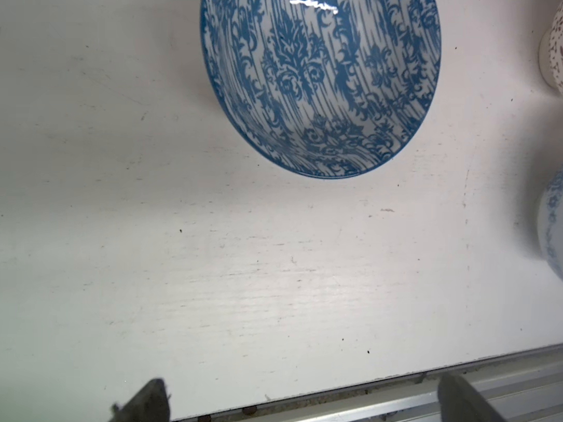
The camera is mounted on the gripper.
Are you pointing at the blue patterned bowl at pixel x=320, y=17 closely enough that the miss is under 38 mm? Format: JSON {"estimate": false}
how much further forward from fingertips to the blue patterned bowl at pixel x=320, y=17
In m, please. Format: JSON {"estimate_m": 0.160}
